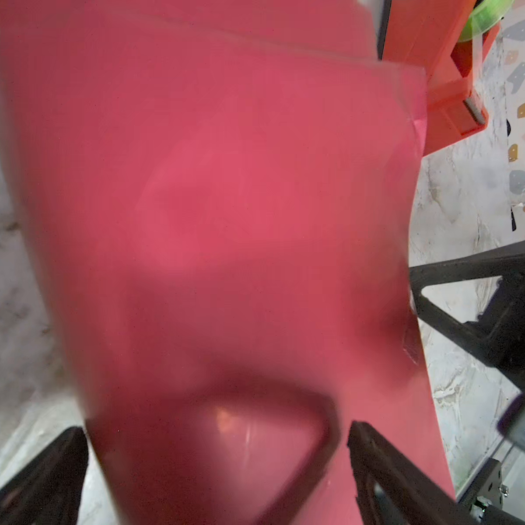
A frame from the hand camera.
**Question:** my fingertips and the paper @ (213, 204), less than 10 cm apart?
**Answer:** yep

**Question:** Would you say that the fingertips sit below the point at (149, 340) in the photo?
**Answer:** yep

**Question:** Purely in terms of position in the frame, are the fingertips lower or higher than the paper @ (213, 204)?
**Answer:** lower

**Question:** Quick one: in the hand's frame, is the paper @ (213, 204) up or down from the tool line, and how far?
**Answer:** up: 7.0 cm

